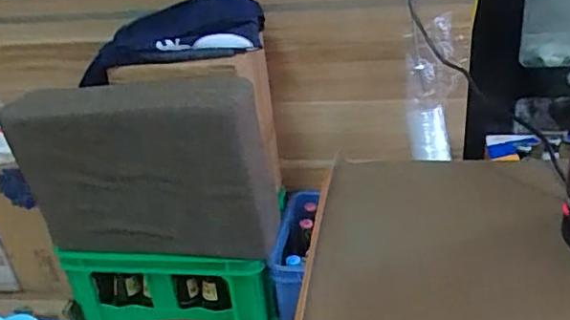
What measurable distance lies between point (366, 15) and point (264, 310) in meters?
0.600

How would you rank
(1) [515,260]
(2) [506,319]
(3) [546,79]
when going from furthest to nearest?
(3) [546,79] → (1) [515,260] → (2) [506,319]

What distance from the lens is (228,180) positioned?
2.898 feet

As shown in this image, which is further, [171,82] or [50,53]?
[50,53]

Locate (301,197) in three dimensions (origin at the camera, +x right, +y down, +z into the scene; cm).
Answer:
(3.8, 8.4, 124.3)

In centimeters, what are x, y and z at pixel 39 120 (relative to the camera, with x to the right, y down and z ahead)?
(-39.8, -6.3, 91.9)

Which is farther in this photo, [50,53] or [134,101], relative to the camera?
[50,53]

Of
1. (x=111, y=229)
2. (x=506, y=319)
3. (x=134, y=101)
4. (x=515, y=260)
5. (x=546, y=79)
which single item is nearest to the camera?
(x=506, y=319)

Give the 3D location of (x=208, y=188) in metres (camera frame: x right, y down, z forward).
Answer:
(-0.123, 0.046, 0.895)

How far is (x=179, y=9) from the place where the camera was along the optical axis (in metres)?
1.040

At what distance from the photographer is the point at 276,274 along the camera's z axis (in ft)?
3.321

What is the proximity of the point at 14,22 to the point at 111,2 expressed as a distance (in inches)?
9.32

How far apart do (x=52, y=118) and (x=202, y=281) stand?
0.407m

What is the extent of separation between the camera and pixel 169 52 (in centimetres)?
93.5

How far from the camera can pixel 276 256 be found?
3.272 ft

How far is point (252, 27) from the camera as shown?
3.099 feet

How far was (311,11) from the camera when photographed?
42.51 inches

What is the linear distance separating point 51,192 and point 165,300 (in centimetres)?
30.1

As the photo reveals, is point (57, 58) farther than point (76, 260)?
Yes

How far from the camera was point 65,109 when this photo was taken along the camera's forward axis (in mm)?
937

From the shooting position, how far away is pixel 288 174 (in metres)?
1.258

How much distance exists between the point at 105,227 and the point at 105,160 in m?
0.166

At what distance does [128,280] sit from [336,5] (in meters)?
0.672
